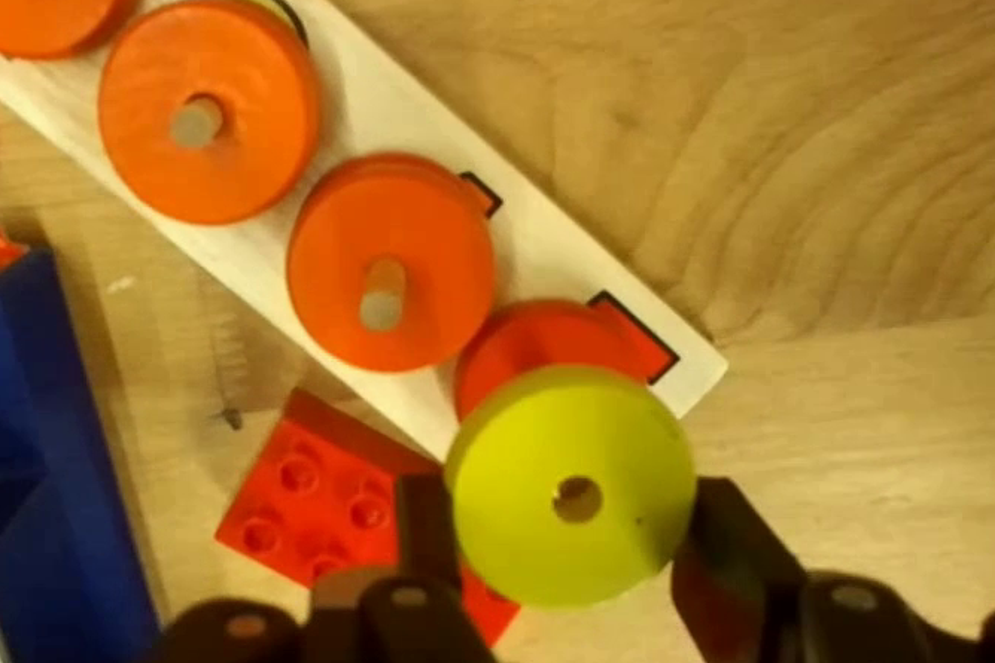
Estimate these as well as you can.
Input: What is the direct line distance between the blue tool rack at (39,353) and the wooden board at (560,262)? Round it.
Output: around 0.10 m
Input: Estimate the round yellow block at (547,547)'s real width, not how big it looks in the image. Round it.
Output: around 0.04 m
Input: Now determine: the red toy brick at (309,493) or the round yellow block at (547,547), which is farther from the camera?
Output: the red toy brick
